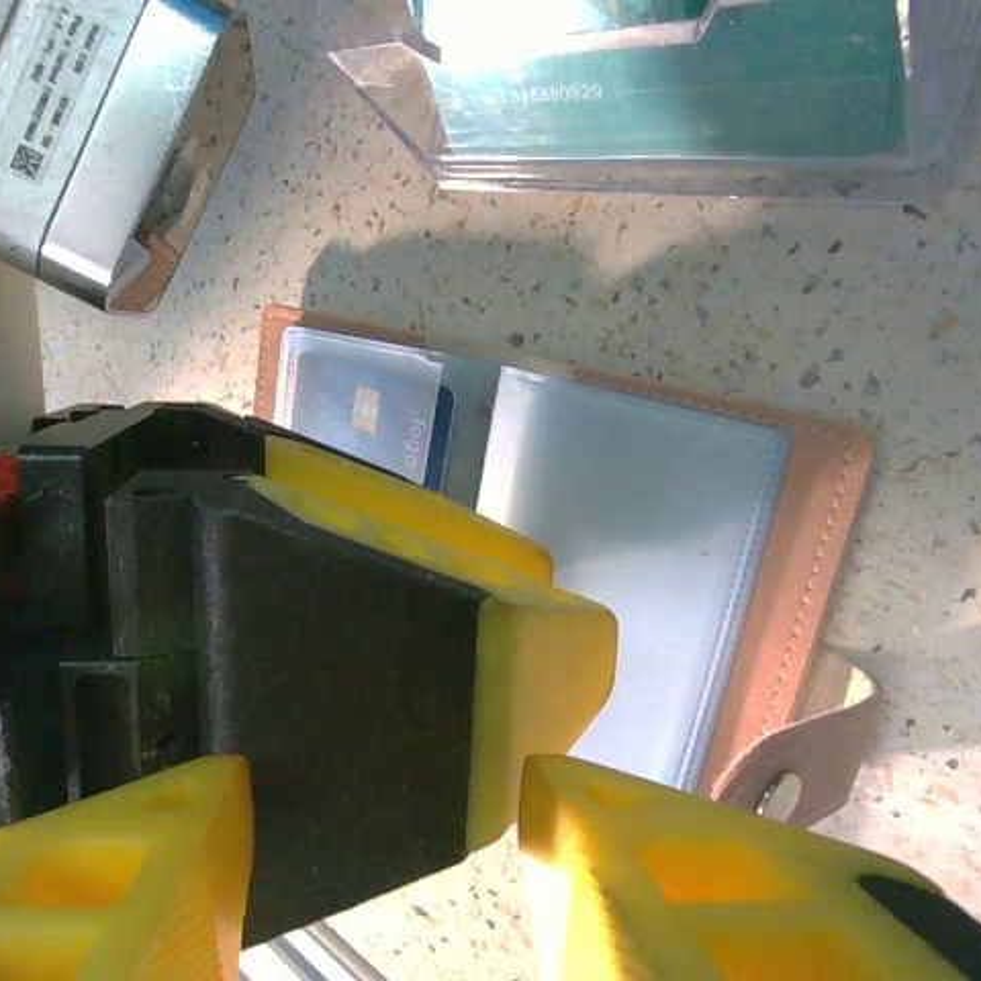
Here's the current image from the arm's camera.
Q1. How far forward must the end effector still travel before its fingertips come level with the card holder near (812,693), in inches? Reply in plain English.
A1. The axial distance from the jaws to the card holder near (812,693) is 1.7 inches.

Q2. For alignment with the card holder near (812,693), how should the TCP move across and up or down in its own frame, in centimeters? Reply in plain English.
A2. To center the card holder near (812,693) on the tool axis, the gripper moves 7.7 centimeters to the right and 2.1 centimeters down.

